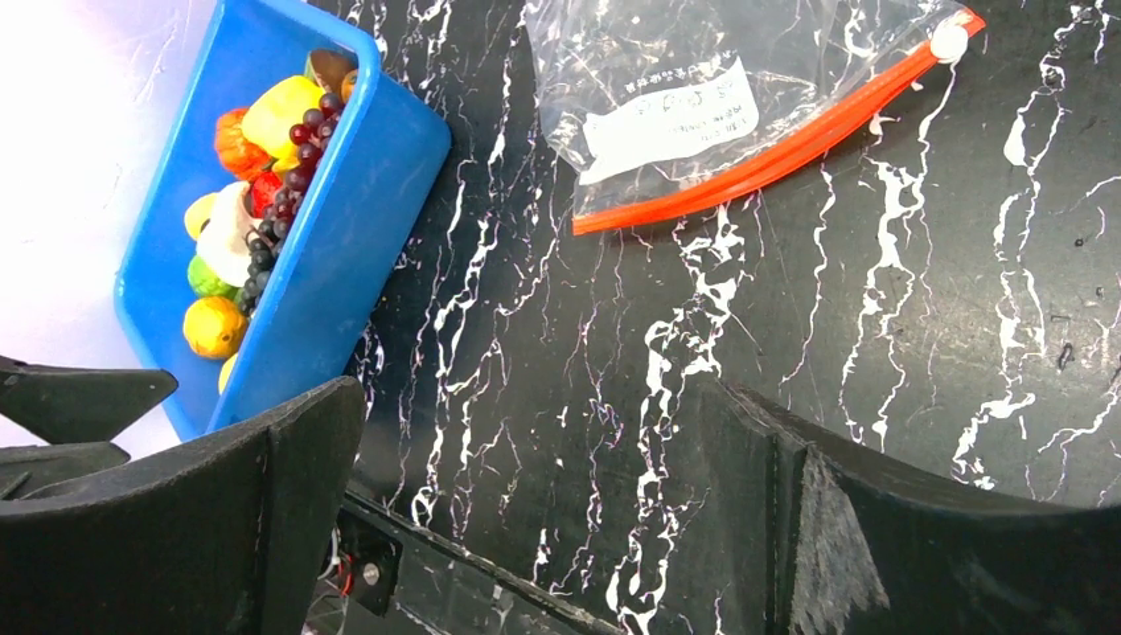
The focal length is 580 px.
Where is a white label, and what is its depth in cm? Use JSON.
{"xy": [670, 122], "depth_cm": 35.6}
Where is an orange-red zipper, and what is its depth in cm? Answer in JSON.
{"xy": [804, 146], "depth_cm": 33.4}
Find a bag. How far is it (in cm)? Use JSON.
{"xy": [702, 93], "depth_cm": 36.2}
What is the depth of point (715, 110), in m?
0.354
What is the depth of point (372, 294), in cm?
56.1
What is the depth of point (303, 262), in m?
0.469
